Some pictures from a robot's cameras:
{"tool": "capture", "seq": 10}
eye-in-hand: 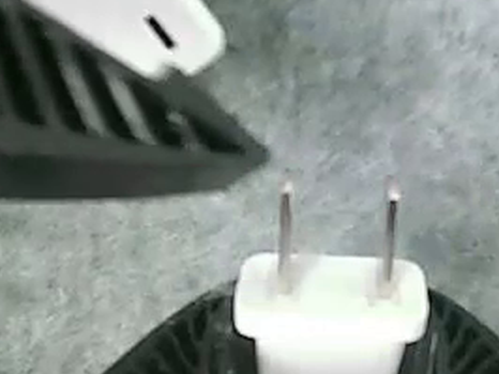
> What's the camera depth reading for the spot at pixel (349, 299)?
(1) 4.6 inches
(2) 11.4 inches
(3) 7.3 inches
1
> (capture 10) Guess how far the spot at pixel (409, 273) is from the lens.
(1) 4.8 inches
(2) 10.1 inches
1
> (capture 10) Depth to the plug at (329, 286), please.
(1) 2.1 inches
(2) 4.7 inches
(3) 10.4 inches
2
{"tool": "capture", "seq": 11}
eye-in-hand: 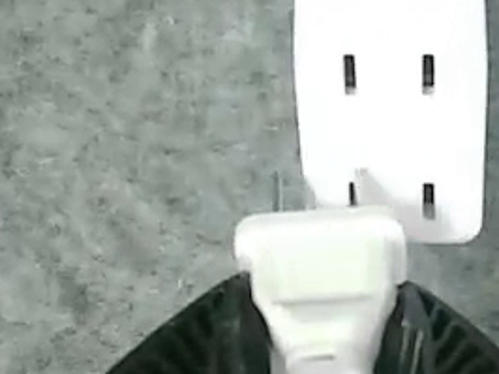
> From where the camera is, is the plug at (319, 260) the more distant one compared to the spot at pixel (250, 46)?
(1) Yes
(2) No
2
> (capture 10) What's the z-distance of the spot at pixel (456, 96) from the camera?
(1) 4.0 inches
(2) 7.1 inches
2
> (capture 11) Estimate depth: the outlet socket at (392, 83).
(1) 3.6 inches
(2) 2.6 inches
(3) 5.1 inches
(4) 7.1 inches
3
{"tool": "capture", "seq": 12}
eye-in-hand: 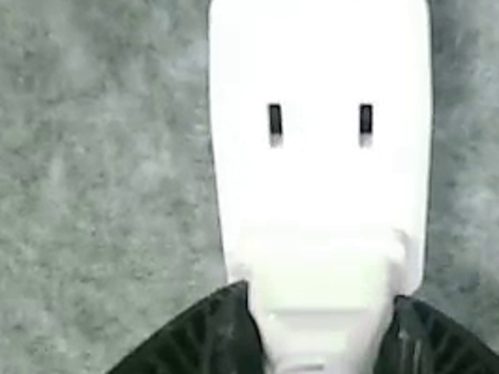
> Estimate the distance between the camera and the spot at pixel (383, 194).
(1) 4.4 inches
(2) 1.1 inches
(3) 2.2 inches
1
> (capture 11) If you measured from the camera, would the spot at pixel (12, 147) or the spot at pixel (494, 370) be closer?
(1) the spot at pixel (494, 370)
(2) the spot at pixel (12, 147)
1
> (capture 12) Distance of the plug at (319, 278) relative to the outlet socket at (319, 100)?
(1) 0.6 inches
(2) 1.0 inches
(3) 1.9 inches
2
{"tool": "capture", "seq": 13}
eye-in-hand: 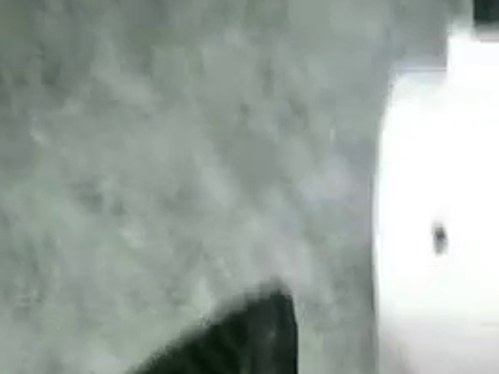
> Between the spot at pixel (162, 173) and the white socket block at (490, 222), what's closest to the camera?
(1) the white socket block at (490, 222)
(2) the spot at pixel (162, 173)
1
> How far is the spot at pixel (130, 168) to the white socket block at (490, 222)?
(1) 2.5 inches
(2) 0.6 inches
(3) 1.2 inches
1
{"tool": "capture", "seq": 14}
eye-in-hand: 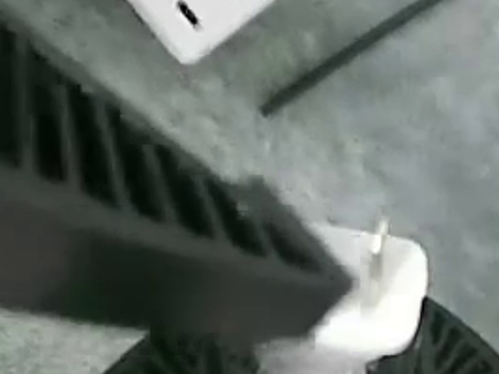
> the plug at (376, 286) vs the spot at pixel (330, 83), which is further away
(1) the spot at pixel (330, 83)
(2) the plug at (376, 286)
1
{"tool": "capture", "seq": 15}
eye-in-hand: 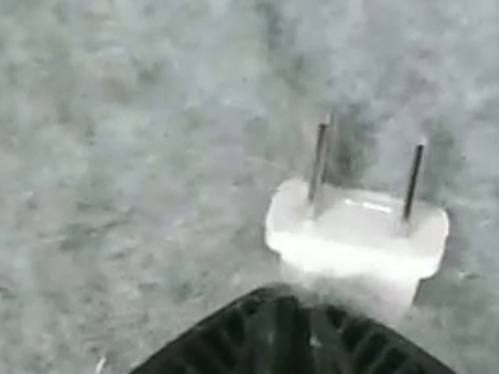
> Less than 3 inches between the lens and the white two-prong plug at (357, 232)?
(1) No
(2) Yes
1
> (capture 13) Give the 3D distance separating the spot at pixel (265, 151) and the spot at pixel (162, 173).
0.7 inches.
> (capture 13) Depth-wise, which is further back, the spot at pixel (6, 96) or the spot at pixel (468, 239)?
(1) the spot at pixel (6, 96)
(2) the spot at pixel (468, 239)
1
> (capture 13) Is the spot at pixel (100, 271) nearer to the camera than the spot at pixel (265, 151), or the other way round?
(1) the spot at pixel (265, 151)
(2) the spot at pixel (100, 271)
1
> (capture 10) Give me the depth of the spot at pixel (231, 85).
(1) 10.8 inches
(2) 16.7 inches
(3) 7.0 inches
3
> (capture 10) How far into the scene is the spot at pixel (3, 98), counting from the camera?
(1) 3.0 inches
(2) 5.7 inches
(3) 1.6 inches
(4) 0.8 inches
1
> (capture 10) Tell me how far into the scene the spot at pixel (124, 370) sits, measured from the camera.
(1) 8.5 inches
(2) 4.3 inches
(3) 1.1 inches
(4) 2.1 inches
2
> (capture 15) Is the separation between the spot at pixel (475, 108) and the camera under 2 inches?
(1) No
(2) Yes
1
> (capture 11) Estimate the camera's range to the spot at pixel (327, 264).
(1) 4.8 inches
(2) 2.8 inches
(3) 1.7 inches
1
